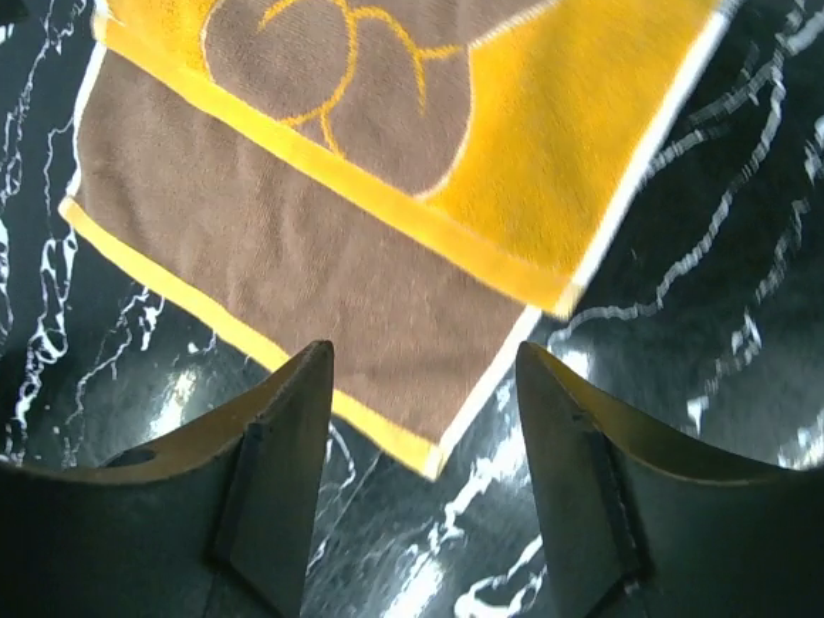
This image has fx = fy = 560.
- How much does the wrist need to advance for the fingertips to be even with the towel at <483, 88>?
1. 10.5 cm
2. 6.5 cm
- 1.
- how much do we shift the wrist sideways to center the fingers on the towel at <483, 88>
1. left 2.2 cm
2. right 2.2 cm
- 2.
